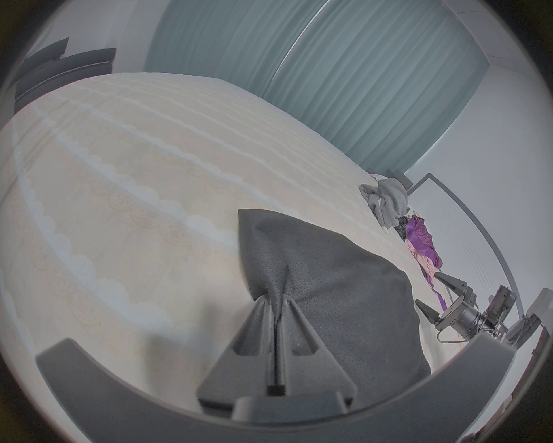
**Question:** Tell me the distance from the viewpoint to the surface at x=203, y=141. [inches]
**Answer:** About 7.5 inches.

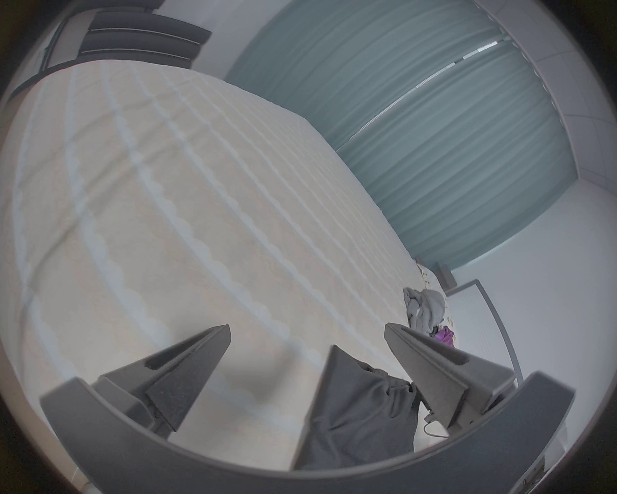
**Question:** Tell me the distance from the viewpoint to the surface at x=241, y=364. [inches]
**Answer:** About 4.7 inches.

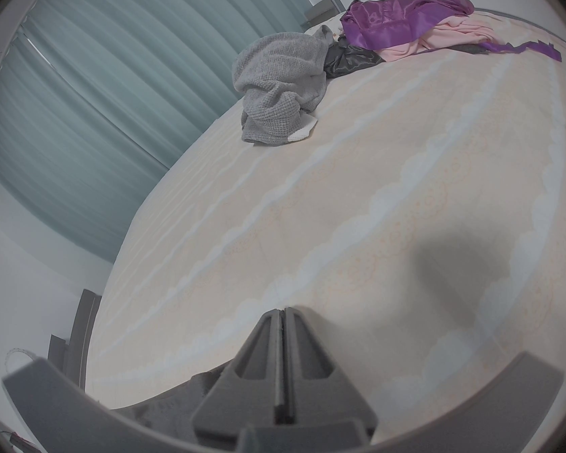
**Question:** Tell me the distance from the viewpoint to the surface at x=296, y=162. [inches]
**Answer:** About 6.4 inches.

